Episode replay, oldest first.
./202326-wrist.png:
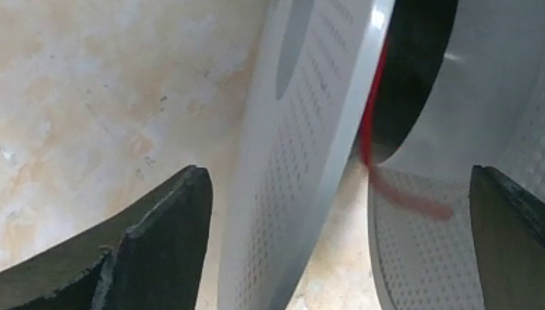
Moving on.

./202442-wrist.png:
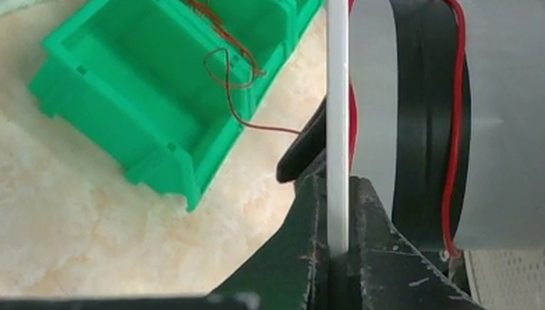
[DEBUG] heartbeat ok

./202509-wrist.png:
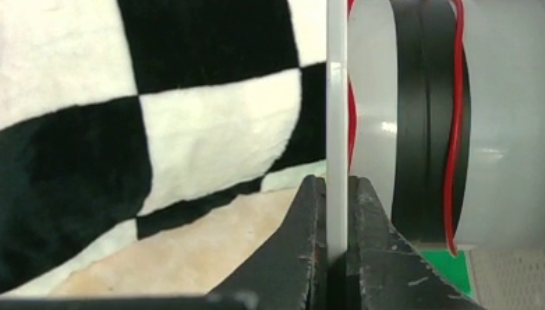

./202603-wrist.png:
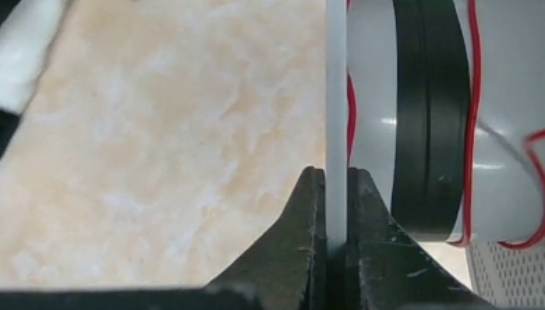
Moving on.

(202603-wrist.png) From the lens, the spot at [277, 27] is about 14.8 inches away.
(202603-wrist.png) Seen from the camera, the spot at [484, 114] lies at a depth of 5.8 inches.
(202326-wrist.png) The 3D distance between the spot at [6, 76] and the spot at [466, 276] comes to 8.2 inches.
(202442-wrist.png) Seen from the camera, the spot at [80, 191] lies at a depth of 20.5 inches.
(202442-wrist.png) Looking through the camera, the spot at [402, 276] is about 3.4 inches away.
